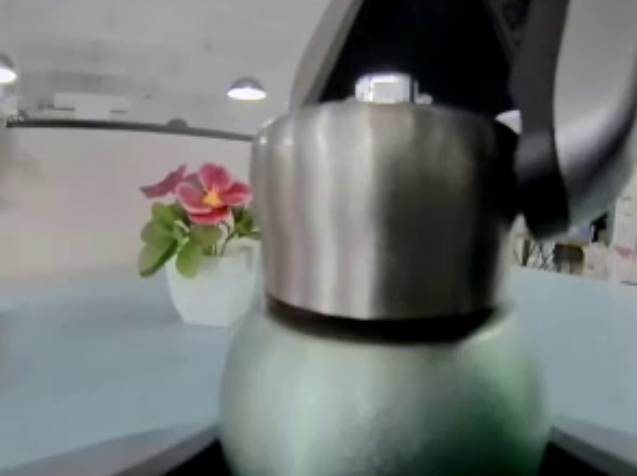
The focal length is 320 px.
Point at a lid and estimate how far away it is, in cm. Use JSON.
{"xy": [380, 213], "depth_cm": 6.5}
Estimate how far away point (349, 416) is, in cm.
6.9
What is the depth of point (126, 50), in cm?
363.1
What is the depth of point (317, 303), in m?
0.07
